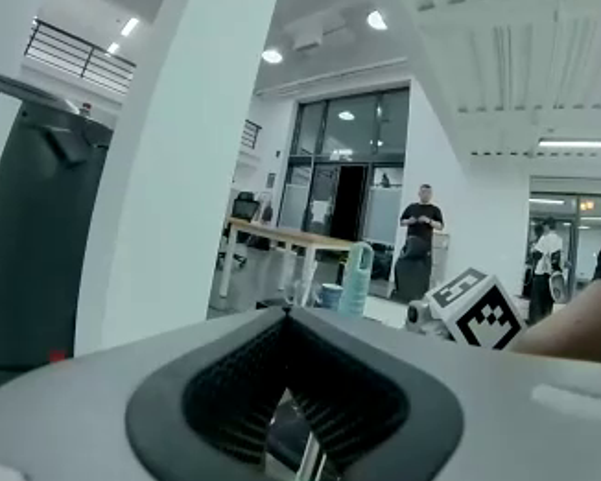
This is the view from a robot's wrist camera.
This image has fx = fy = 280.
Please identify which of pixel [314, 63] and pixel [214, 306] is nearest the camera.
pixel [214, 306]

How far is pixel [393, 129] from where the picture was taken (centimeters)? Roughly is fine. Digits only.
586

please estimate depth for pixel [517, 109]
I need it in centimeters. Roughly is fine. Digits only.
265

